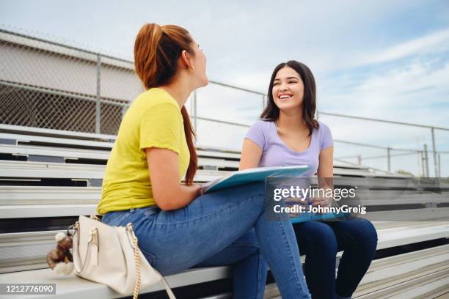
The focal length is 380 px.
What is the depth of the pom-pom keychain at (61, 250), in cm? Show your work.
Opposite edges: (59, 232), (61, 275)
Actual size ≈ 13.1 cm
Apparent size = √((61 - 59)² + (275 - 232)²) = 43 px
Distance from the camera = focal length × actual size / apparent size = 380 × 13.1 / 43 = 115.8 cm
